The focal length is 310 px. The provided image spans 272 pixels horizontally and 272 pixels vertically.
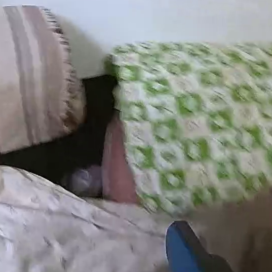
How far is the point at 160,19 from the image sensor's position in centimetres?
73.0

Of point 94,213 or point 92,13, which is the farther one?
point 92,13

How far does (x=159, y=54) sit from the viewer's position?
0.583 m

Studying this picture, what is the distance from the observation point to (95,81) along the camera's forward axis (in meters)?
0.745

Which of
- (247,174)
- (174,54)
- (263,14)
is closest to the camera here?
(247,174)

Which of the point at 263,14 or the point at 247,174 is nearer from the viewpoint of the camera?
the point at 247,174

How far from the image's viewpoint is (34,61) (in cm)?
51.1

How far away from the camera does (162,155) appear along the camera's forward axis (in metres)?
0.513

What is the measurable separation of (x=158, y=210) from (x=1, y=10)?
0.536m

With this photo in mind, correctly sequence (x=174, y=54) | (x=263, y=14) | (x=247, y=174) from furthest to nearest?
(x=263, y=14)
(x=174, y=54)
(x=247, y=174)

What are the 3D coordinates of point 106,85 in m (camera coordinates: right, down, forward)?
(-0.069, -0.120, 0.727)

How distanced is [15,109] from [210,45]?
391 millimetres

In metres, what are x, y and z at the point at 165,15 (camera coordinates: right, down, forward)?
(0.080, -0.294, 0.725)

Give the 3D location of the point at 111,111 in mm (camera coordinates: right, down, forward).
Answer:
(-52, -53, 675)

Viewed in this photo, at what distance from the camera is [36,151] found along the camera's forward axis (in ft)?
1.946

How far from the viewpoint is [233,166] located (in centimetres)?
50.2

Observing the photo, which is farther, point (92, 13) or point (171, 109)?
point (92, 13)

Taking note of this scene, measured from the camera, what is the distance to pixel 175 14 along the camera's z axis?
2.374ft

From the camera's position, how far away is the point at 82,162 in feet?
2.098

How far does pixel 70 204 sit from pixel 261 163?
342mm

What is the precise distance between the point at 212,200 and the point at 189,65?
0.783 feet

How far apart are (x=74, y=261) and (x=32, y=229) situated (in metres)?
0.092

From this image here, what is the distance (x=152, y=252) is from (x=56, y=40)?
0.424 metres
